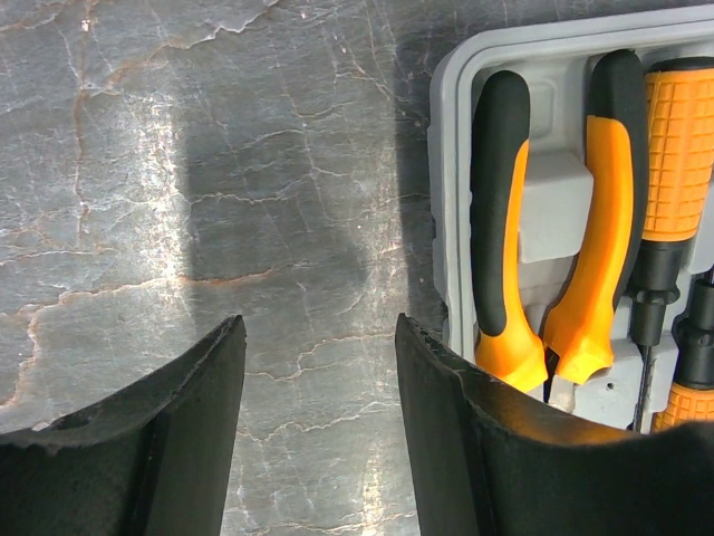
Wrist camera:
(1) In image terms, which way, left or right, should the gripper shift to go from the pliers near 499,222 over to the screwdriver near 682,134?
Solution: right
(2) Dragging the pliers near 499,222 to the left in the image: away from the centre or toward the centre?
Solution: toward the centre
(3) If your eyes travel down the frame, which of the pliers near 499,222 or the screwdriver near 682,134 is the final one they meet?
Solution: the pliers
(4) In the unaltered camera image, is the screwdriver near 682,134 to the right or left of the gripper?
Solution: right
